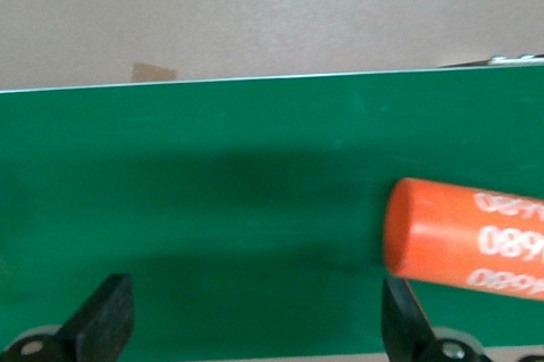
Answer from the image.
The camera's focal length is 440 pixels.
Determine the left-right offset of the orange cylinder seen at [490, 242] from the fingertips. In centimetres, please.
right 9.8
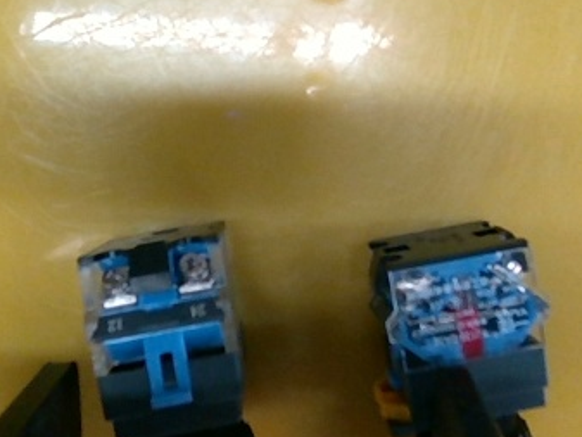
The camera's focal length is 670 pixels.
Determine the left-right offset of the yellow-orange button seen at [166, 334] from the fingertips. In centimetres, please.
left 1.8
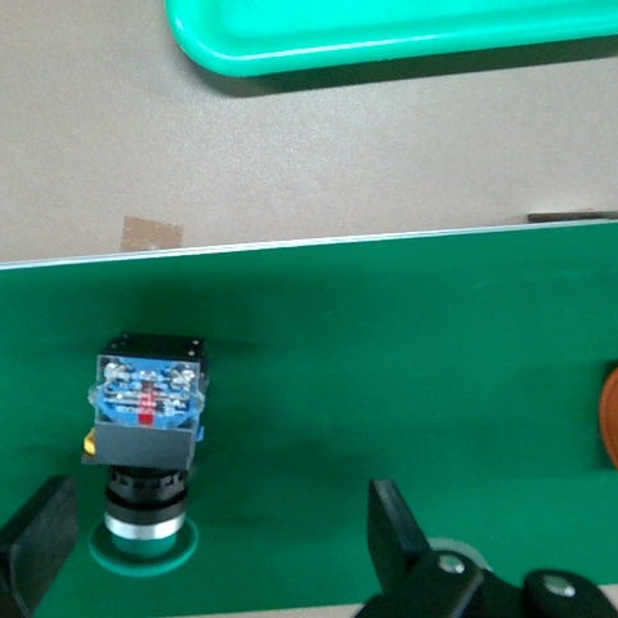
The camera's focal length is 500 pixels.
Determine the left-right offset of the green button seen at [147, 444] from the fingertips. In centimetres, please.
left 2.5
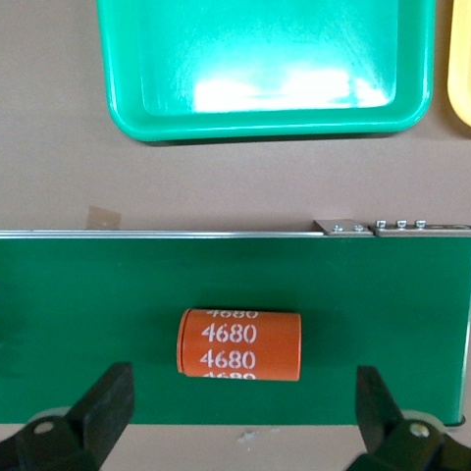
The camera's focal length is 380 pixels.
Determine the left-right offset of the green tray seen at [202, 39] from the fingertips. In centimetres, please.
left 4.5
